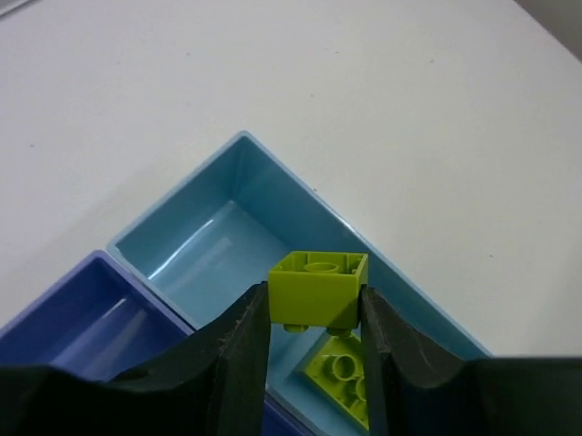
The estimated width of the lime brick is three centimetres.
From the viewpoint of this photo, the lime brick is fourteen centimetres away.
